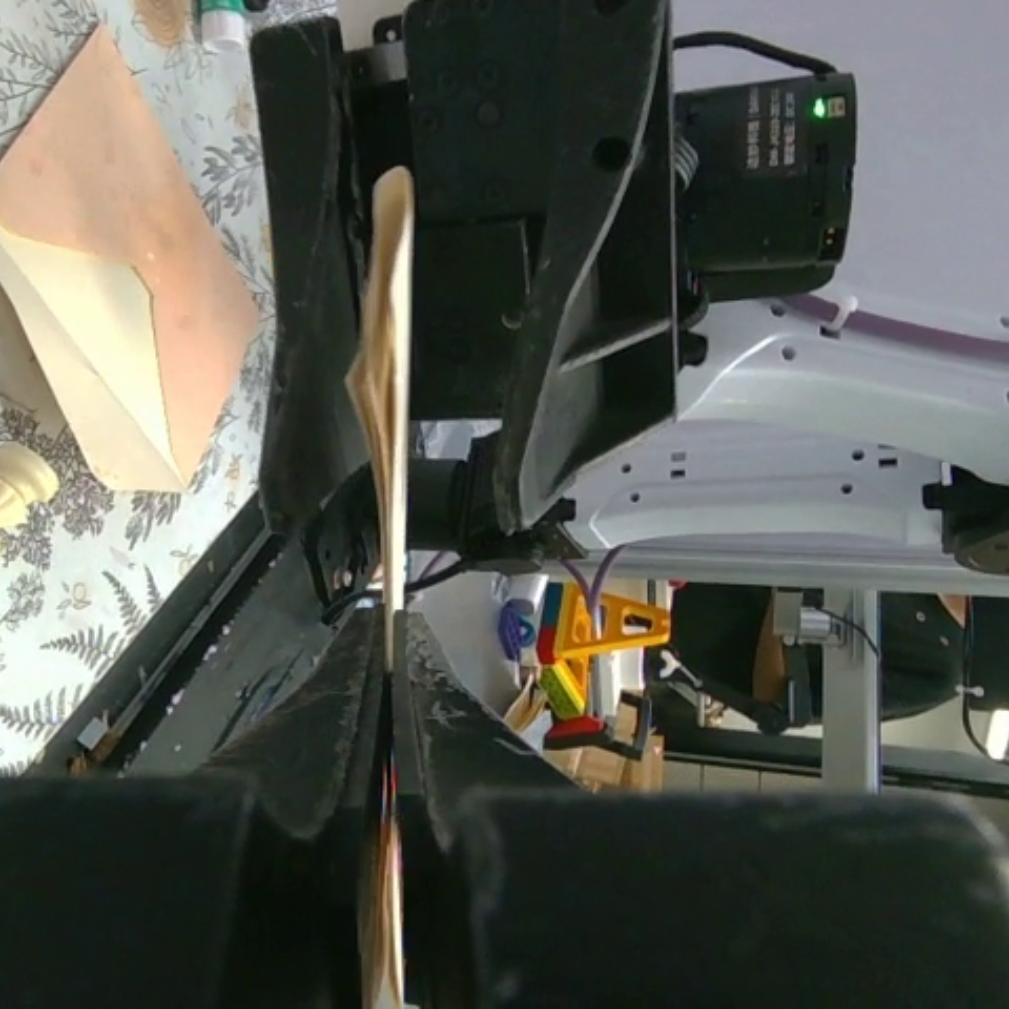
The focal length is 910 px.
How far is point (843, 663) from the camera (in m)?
1.089
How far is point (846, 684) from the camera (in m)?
1.075
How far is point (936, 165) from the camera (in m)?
0.686
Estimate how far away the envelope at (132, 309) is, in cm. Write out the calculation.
Real size ≈ 16.1 cm
Endpoints: (33, 117), (205, 449)
Apparent size = √((205 - 33)² + (449 - 117)²) = 374 px
Distance from the camera = focal length × real size / apparent size = 910 × 16.1 / 374 = 39.2 cm
